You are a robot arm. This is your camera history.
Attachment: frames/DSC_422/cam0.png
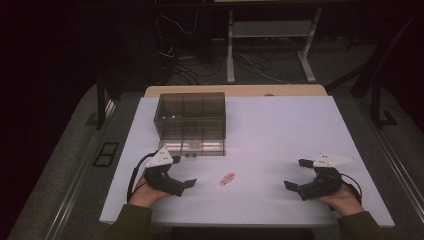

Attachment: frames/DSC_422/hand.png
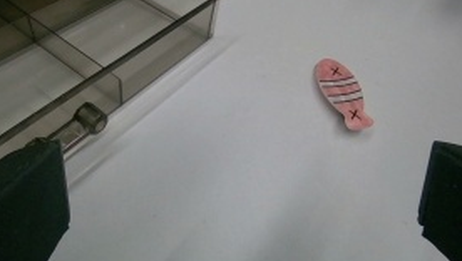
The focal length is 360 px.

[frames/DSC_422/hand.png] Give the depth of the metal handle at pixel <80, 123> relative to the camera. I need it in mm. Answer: ~152 millimetres
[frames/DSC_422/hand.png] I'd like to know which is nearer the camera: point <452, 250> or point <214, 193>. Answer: point <452, 250>
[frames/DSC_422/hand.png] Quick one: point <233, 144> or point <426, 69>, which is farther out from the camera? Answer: point <426, 69>
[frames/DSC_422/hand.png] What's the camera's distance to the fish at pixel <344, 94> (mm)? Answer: ~203 millimetres
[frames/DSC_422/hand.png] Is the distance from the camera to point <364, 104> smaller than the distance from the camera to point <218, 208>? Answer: no
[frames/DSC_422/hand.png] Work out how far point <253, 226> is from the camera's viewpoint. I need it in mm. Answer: ~154 millimetres
